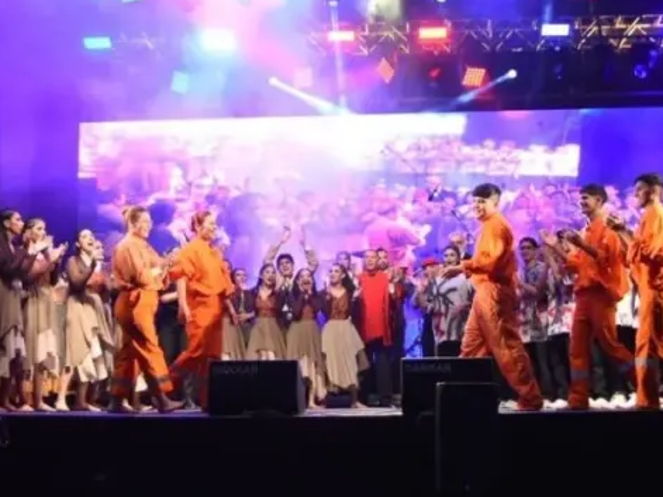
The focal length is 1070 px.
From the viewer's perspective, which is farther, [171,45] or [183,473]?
[171,45]

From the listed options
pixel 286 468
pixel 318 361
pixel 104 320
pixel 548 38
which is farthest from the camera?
pixel 548 38

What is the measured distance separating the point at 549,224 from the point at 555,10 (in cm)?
350

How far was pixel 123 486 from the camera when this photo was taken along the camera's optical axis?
7035 millimetres

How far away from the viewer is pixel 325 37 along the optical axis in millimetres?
17735

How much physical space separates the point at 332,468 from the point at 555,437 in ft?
4.73

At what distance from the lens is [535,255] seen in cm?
1253

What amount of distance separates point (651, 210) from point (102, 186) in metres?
11.9

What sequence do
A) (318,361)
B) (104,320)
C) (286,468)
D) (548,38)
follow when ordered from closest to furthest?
(286,468) → (104,320) → (318,361) → (548,38)

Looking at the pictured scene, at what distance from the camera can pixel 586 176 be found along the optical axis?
59.4ft

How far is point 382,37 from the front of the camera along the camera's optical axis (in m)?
17.8

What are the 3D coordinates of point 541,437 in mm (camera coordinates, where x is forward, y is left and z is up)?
(6983, -1347, -1203)

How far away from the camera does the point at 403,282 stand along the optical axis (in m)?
13.8

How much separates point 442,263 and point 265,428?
6.84 meters

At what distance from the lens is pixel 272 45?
18226 mm

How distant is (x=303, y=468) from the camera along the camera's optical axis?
6.98m

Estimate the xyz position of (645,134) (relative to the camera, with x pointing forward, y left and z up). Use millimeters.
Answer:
(18147, -5364, 1950)

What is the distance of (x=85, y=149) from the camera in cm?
1870

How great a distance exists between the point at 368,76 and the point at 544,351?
312 inches

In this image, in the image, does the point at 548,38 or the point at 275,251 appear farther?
the point at 548,38

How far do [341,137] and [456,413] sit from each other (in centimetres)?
1310

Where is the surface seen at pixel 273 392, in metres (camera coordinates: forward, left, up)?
(7.70, 0.41, -1.01)

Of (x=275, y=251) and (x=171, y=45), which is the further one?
(x=171, y=45)
